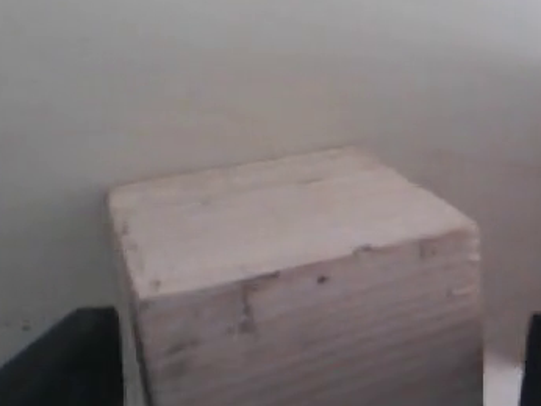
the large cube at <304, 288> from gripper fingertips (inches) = 0.8
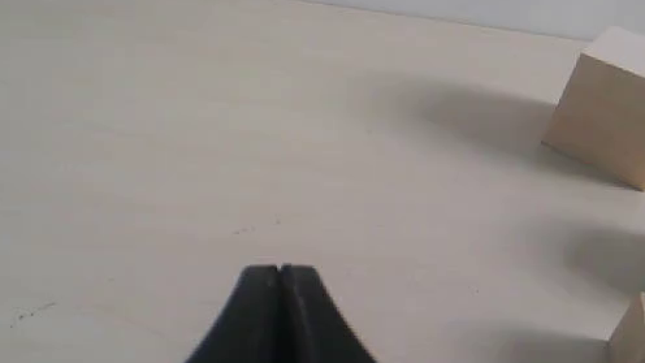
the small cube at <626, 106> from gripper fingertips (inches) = 16.0
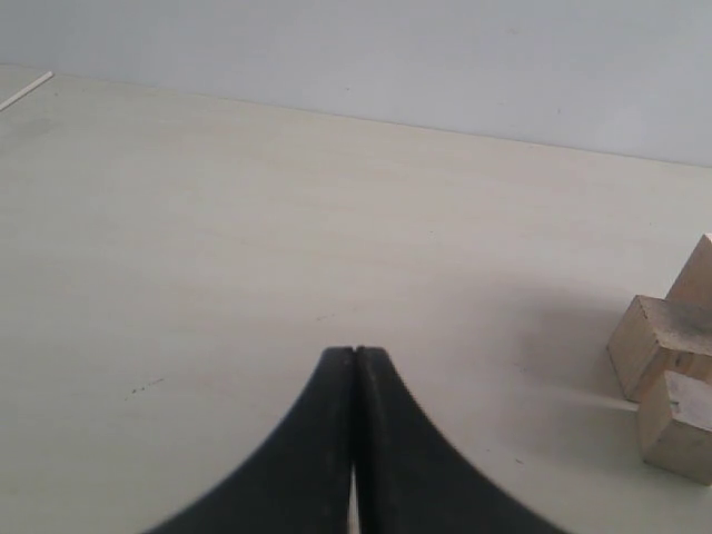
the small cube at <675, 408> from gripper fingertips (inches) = 10.1
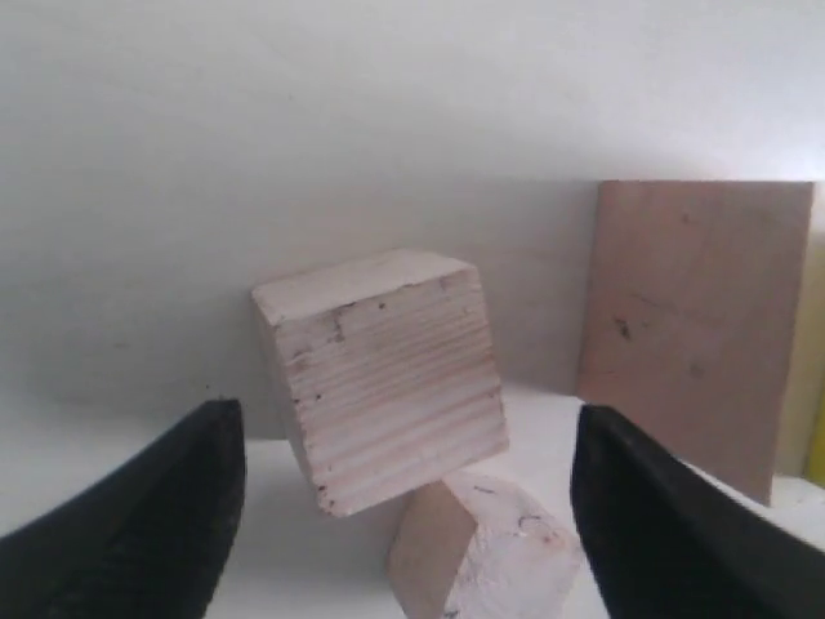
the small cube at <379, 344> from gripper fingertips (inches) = 1.3
